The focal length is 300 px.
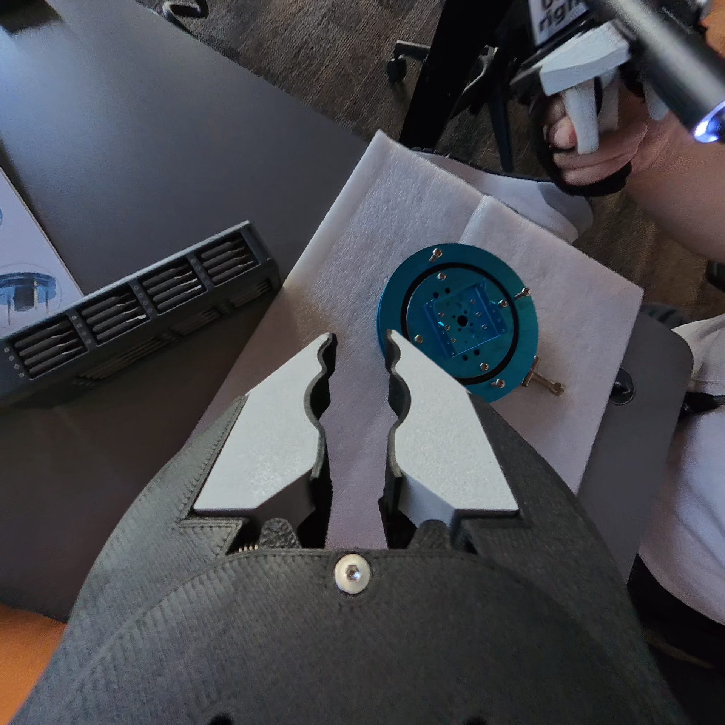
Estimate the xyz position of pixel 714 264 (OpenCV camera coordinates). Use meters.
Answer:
(0.477, -0.132, 0.412)

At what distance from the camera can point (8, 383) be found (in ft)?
0.541

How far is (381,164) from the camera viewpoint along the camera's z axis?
0.846 feet

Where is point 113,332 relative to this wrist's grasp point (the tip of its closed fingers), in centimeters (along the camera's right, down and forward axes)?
(-14.4, -0.3, 2.4)

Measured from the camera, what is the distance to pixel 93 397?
20.5 cm

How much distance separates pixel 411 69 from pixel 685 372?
140.5 cm

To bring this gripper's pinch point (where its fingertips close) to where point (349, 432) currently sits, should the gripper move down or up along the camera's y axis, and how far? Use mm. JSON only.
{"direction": "down", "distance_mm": 65}

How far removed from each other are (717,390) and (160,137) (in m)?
0.532

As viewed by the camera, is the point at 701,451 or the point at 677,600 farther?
the point at 677,600

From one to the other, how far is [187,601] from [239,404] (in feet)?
0.169

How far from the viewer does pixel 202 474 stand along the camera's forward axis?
7.1 cm

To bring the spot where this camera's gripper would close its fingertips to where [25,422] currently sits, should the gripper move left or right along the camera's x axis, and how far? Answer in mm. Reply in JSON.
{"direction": "left", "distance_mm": 218}

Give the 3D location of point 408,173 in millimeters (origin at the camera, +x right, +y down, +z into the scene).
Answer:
(40, -162, 260)

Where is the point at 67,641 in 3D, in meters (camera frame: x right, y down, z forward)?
(-0.045, 0.043, 0.047)

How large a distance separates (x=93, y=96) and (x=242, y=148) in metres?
0.116

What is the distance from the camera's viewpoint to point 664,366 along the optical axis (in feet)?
0.893

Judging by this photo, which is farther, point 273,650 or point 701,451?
point 701,451

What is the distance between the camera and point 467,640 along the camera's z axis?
43mm

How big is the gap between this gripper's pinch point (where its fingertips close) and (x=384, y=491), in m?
0.125

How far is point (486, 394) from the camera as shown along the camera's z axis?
214 mm

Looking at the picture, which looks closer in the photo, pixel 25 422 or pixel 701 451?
pixel 25 422

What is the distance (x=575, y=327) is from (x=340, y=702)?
0.299m

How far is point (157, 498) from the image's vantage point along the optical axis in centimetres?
6.6

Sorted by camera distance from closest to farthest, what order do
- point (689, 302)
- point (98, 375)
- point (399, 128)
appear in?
point (98, 375) < point (399, 128) < point (689, 302)

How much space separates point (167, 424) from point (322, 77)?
135.9 centimetres

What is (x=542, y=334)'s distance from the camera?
25.6 cm

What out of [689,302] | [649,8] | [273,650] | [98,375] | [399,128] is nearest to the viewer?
[273,650]
